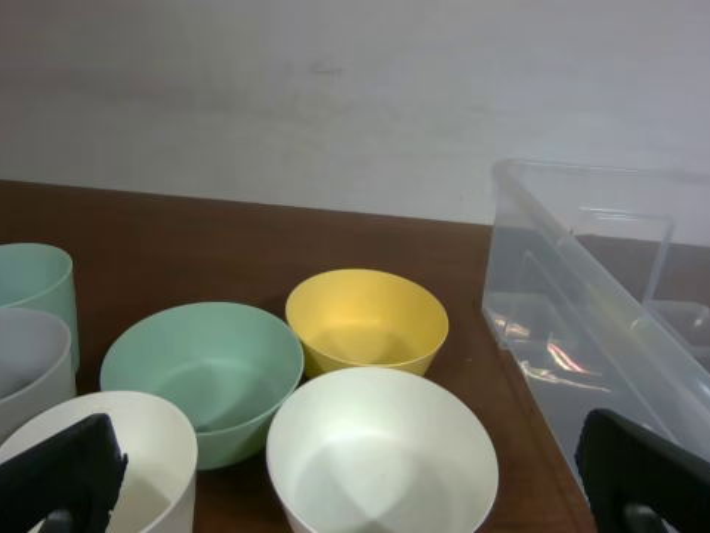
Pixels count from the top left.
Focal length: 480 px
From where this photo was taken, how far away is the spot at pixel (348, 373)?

Around 28.9 centimetres.

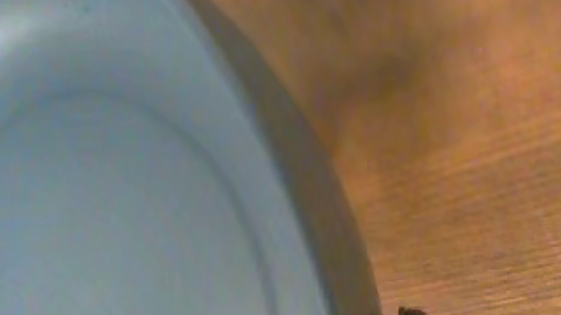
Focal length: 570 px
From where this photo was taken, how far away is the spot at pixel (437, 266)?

Around 19.1 centimetres.

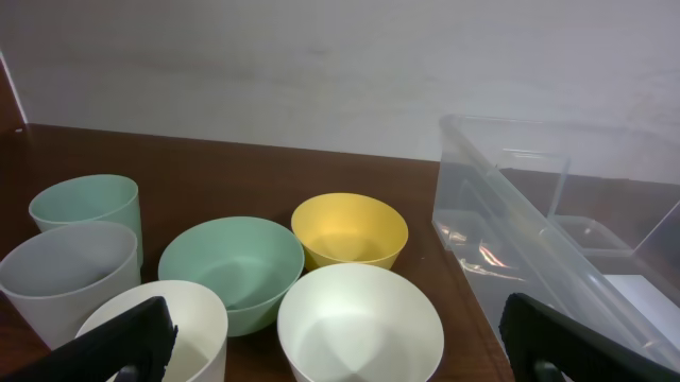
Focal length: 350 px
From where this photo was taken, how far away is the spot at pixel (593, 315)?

Around 17.8 centimetres.

